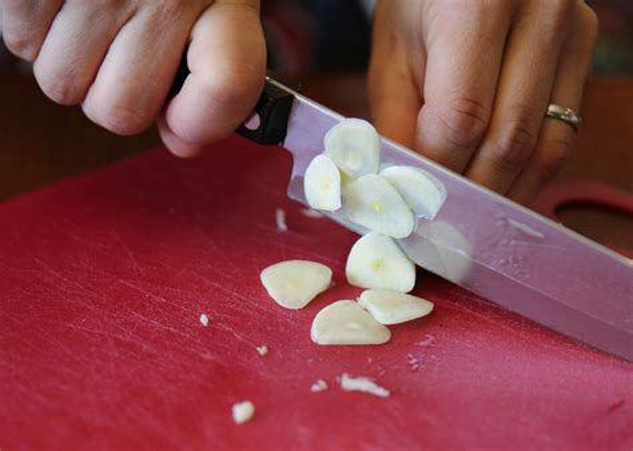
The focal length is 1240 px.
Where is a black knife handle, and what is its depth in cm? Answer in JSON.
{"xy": [263, 112], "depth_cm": 34.7}
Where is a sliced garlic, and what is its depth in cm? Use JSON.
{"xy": [347, 326], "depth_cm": 33.3}
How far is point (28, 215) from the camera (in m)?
0.38
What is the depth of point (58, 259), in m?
0.36
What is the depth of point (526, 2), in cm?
36.9
